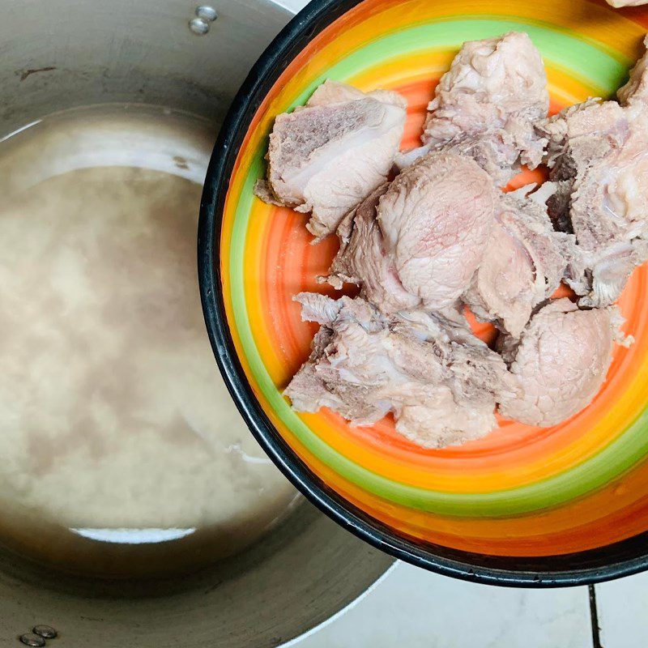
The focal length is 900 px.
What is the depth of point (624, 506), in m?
0.325
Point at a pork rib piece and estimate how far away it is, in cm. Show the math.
Location: (400, 373)
Endpoints: (313, 347), (510, 398)
Apparent size = sqrt((510 - 313)**2 + (398 - 347)**2) = 203 px
True size ~ 7.3 cm
Depth = focal length * true size / apparent size = 900 * 7.3 / 203 = 32.4 cm
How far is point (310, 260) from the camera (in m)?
0.341
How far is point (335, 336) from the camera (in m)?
0.319
